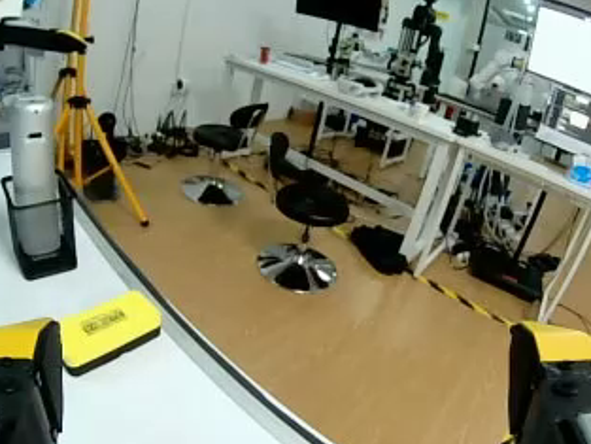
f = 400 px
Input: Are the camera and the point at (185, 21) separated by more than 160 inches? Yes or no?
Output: no
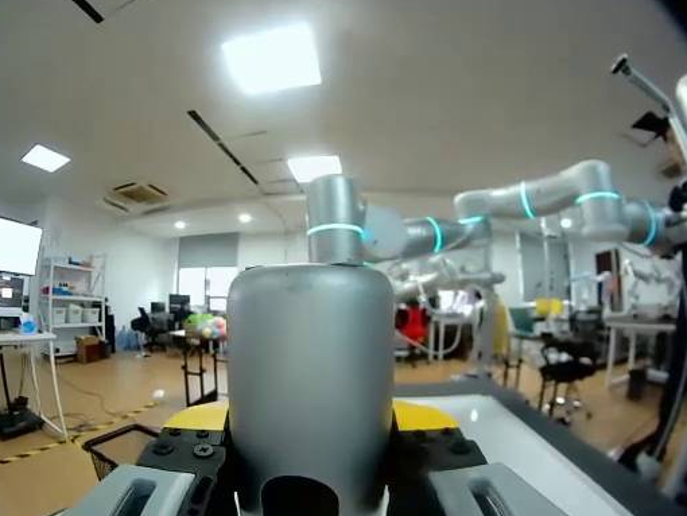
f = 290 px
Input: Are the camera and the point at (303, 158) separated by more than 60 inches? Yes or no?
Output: yes
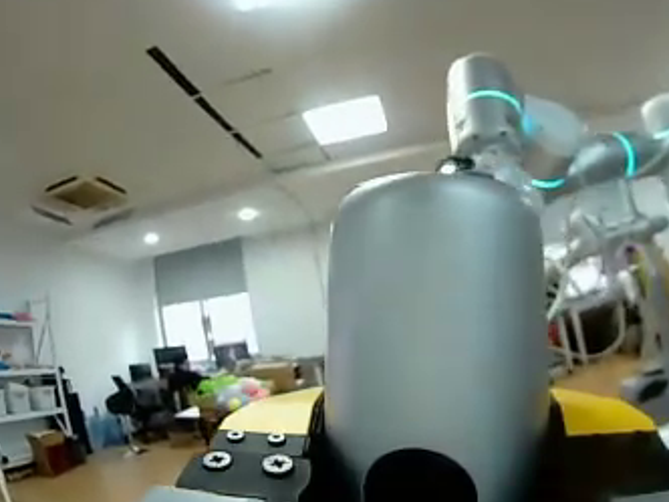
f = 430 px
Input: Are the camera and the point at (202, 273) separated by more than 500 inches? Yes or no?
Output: no
